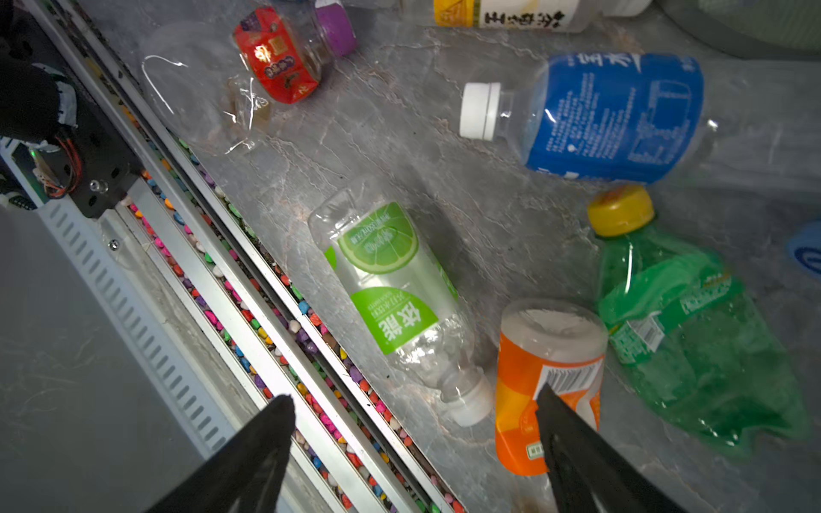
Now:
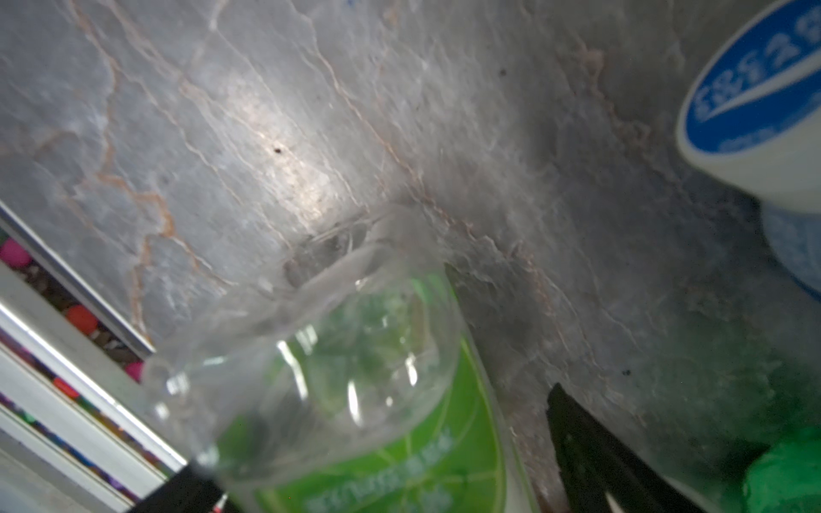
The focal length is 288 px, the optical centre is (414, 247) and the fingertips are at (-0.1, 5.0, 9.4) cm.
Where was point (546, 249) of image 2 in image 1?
[449, 193]
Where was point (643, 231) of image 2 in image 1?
[487, 176]
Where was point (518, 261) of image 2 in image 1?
[439, 201]
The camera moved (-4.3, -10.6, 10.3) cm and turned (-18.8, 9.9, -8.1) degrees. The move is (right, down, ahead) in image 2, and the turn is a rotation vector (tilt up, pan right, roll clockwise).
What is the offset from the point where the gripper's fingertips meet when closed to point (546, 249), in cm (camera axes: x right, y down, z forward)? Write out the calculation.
In image 1: (449, 193)
Lens distortion: small
With the camera's turn undone = (449, 193) rotated by (18.8, -9.9, 8.1) degrees = (415, 89)
Shift in y = 89 - 249 = -160 px
Pixels from centre = 89 - 247 = -158 px
Depth = (focal length * move down - pixels from centre * move ahead) / shift = (288 * (-10.6) - (-158) * 10.3) / (-160) = (-3052.8 - (-1627.4)) / (-160) = -1425.4 / (-160) = 8.9 cm
Right of the camera = (x - centre x) * depth / focal length = (546 - 414) * 8.9 / 288 = 4.1 cm
Down from the camera = (y - centre y) * depth / focal length = (249 - 247) * 8.9 / 288 = 0.1 cm
Offset = (right, down, depth) - fingertips = (4.1, 0.1, 8.9) - (-0.1, 5.0, 9.4) = (4.2, -4.9, -0.5) cm
Is that point where the fingertips would close? no
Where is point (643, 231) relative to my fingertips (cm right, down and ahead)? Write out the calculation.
In image 1: (487, 176)
Lens distortion: small
With the camera's turn undone = (487, 176) rotated by (18.8, -9.9, 8.1) degrees = (459, 77)
Shift in x = 459 - 643 = -184 px
Pixels from centre = 459 - 414 = 45 px
Depth = (focal length * move right - pixels from centre * move ahead) / shift = (288 * (-4.3) - 45 * 10.3) / (-184) = (-1238.4 - 463.5) / (-184) = -1701.9 / (-184) = 9.2 cm
Right of the camera = (x - centre x) * depth / focal length = (643 - 414) * 9.2 / 288 = 7.3 cm
Down from the camera = (y - centre y) * depth / focal length = (231 - 247) * 9.2 / 288 = -0.5 cm
Offset = (right, down, depth) - fingertips = (7.3, -0.5, 9.2) - (-0.1, 5.0, 9.4) = (7.4, -5.5, -0.2) cm
Is that point where the fingertips would close? no
